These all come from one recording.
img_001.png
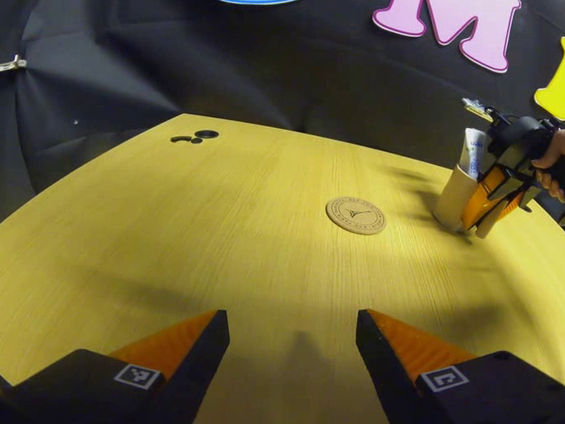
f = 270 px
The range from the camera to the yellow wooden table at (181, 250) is 261 mm.
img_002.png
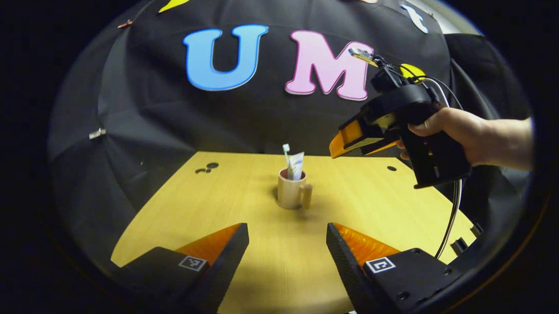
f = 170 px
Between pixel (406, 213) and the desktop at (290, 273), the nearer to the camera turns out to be the desktop at (290, 273).
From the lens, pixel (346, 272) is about 76 mm away.
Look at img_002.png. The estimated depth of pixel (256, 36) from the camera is 431 mm.
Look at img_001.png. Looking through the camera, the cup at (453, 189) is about 356 mm away.
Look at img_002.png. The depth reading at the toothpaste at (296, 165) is 408 mm.
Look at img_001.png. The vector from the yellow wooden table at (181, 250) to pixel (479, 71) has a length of 708 mm.
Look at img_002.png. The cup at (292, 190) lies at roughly 418 mm from the camera.
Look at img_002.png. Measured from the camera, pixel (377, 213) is 404 mm away.
